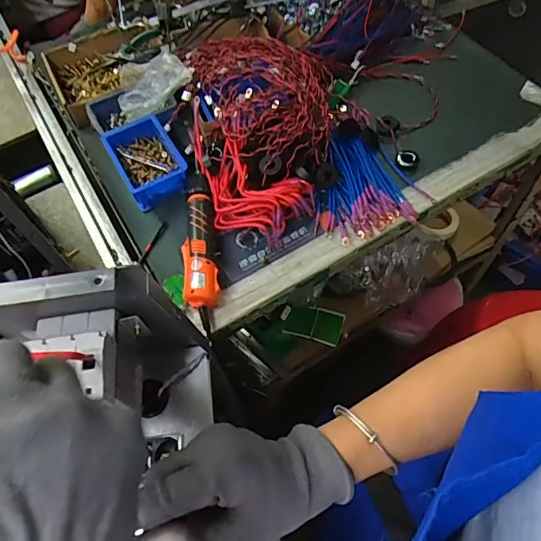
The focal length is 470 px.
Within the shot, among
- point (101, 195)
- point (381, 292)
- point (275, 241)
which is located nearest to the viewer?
point (275, 241)

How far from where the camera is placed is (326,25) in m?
0.887

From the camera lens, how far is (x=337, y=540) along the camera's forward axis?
45.2 cm

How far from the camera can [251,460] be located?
0.958 ft

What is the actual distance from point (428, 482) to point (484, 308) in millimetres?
608

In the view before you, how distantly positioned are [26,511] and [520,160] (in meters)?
0.841

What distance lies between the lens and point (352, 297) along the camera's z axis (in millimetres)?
1081

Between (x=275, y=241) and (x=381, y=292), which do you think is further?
(x=381, y=292)

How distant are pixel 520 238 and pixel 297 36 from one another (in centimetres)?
86.8

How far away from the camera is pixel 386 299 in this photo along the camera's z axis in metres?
1.078

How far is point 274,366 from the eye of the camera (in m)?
1.022

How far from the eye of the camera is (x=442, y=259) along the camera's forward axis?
109.2 cm

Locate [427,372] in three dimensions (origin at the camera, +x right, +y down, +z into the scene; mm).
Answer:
(121, 79, 359)

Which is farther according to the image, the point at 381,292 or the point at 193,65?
the point at 381,292

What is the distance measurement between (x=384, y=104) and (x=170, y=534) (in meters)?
0.842

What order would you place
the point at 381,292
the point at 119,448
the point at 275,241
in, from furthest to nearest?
the point at 381,292 > the point at 275,241 > the point at 119,448

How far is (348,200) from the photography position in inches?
28.82

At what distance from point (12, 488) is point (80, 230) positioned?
27.18 inches

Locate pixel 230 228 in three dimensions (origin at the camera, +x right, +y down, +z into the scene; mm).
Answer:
(-61, -63, 701)

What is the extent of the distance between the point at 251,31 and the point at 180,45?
140mm

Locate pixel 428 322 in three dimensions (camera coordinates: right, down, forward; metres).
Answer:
(0.423, 0.140, 1.246)

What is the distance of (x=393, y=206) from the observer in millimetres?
723

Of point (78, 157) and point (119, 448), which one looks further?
point (78, 157)
